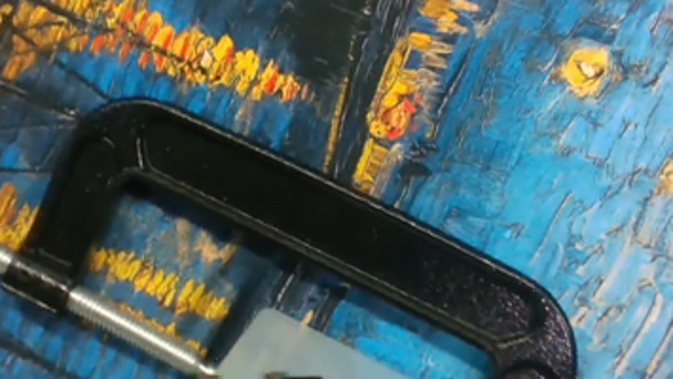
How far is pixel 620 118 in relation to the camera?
17.58 inches

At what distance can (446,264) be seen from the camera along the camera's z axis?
1.488ft

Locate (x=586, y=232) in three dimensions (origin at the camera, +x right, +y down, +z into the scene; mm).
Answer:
(127, 21, 456)

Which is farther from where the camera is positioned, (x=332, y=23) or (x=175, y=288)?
(x=175, y=288)

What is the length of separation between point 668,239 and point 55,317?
0.335m

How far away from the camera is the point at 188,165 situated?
457 millimetres

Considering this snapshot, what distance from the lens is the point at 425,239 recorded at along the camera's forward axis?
45.3 centimetres

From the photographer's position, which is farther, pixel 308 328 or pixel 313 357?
pixel 308 328

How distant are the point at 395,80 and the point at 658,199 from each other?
0.144 meters

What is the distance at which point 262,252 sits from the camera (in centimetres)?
47.3

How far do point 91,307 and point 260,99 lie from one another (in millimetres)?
150

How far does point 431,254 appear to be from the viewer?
453 mm

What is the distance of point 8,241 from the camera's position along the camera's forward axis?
0.484 m

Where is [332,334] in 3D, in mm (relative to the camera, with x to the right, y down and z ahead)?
(-2, 80, 476)

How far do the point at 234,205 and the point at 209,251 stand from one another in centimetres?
3.5

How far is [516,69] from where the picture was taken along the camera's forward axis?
1.466 feet

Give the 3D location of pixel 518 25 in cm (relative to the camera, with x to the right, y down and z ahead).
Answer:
(9.2, -8.3, 44.4)

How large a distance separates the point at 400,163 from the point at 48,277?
203mm

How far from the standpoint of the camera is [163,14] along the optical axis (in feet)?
1.502

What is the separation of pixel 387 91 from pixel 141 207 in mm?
151

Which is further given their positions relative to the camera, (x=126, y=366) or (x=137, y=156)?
(x=126, y=366)
